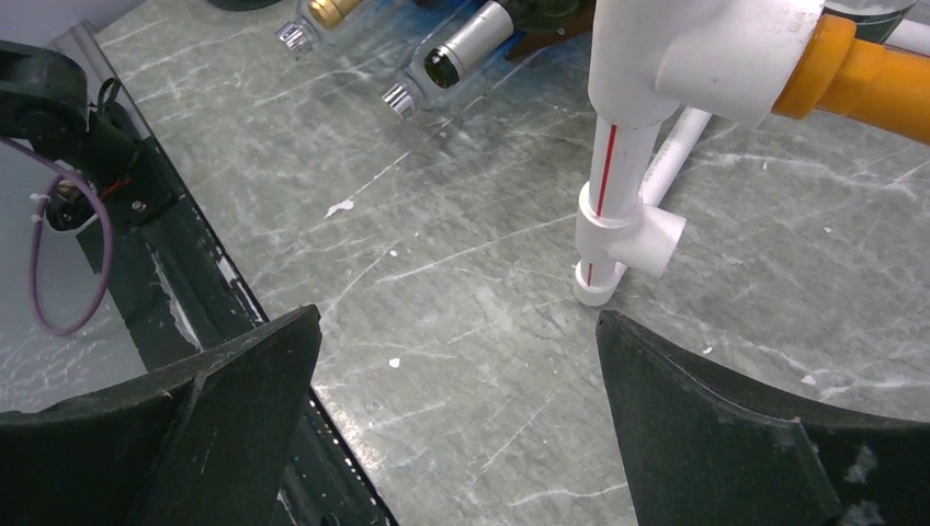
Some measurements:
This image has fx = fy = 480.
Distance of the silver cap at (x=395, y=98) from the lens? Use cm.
42.9

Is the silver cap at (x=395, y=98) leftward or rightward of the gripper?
left

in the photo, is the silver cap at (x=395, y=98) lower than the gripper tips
no

